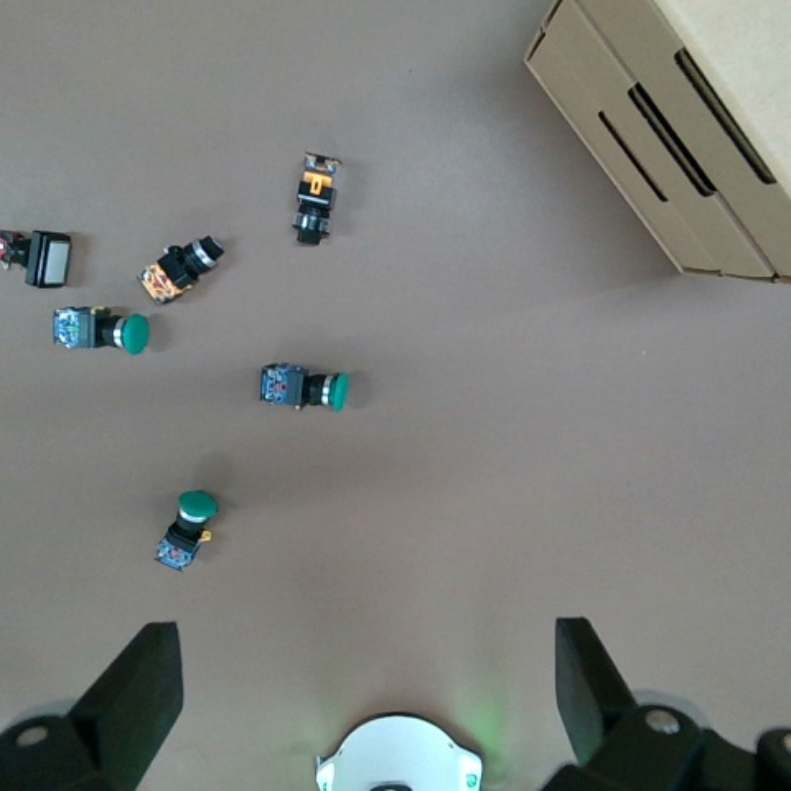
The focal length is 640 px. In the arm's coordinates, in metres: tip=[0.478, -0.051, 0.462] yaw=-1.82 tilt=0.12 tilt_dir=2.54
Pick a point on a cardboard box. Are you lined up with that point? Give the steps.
Cardboard box: pixel (760, 127)
Spot straight below the gripper: (414, 351)
Offset right in the picture ≈ 0.190 m
Offset up in the picture ≈ 0.158 m
Picture right, in the arm's axes = (cos(yaw), sin(yaw)) = (cos(-1.82), sin(-1.82)) = (-0.247, -0.969)
Picture up, in the arm's axes = (-sin(yaw), cos(yaw)) = (0.969, -0.247)
Move = offset right · picture right + offset up · picture up = 0.190 · (-0.247, -0.969) + 0.158 · (0.969, -0.247) = (0.106, -0.223) m
New position = tip + move = (0.478, -0.051) + (0.106, -0.223) = (0.584, -0.274) m
Length of the move = √(0.106² + (-0.223)²) = 0.247 m
Lined up (within 0.02 m)? 0.247 ≥ 0.02, so no
